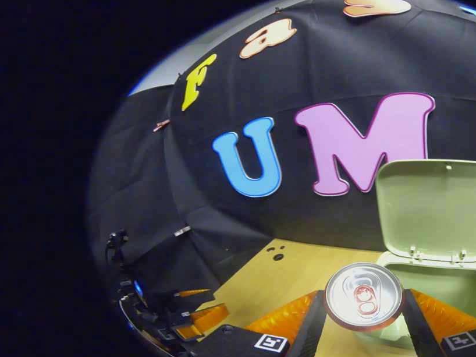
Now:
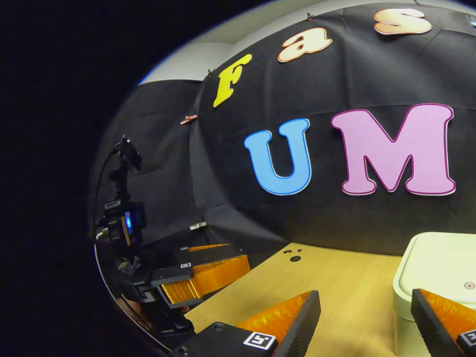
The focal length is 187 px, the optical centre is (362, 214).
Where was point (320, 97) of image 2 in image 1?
[282, 93]
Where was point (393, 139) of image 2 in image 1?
[364, 135]
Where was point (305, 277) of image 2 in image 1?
[289, 276]
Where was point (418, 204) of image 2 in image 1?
hidden
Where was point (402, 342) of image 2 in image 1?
[373, 355]
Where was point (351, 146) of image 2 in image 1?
[318, 144]
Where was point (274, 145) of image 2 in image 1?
[242, 147]
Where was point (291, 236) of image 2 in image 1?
[274, 232]
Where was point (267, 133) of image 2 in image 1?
[233, 135]
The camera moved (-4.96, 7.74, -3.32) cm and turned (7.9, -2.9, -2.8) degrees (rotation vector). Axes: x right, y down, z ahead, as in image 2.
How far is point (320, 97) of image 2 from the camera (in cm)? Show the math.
In image 1: (282, 93)
Lens distortion: too large to triangulate
Depth by eye ≈ 46.9 cm
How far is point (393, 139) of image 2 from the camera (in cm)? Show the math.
In image 1: (364, 135)
Lens distortion: too large to triangulate
Depth by eye ≈ 47.6 cm
